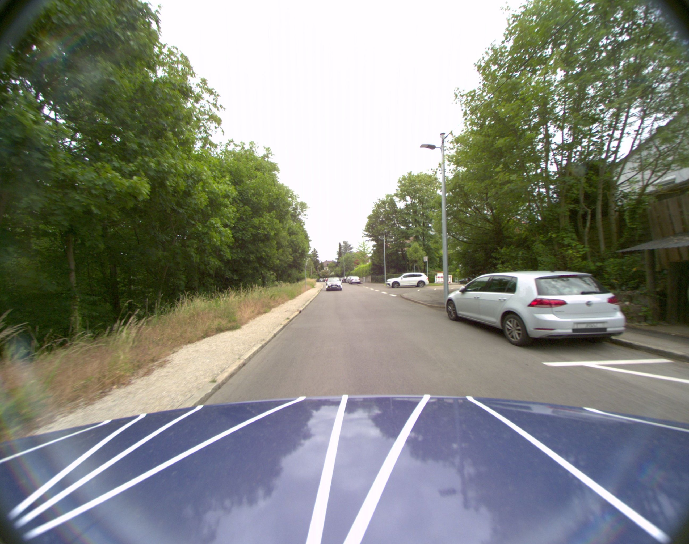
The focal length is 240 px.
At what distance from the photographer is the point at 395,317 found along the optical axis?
8.81m

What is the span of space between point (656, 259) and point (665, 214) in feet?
5.04

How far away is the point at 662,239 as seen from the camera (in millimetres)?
6400

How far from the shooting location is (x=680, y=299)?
561 centimetres

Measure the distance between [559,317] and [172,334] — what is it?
28.4 feet

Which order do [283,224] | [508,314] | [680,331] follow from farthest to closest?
[283,224]
[680,331]
[508,314]

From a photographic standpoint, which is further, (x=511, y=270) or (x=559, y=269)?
(x=511, y=270)

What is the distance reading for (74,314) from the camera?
872cm

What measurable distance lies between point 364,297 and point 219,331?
39.3ft

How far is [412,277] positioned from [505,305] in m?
22.3

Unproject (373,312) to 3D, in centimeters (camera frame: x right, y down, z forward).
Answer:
(118, 160, 1019)

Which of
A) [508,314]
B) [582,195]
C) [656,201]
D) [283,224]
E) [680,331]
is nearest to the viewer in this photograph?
[508,314]

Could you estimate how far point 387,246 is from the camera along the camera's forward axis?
40.9 m

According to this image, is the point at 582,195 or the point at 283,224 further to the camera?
the point at 283,224

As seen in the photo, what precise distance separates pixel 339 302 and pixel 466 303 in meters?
8.97

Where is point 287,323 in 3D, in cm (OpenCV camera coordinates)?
(-198, 165, 823)

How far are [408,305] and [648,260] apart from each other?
7.76 meters

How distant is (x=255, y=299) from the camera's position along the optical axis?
10.8 meters

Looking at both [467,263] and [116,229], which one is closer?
[116,229]

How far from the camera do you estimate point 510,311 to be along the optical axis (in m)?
4.81

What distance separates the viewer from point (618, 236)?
24.3 feet

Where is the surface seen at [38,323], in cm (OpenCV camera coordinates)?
(-859, 136, 676)

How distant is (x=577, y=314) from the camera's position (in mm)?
4086
